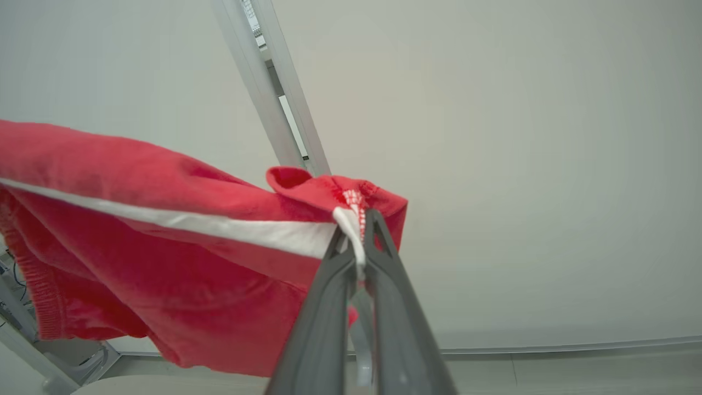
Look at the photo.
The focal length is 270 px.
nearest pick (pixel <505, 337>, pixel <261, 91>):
pixel <261, 91>
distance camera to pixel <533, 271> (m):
0.479
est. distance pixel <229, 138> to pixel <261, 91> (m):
0.107
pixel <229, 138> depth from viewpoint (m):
0.468
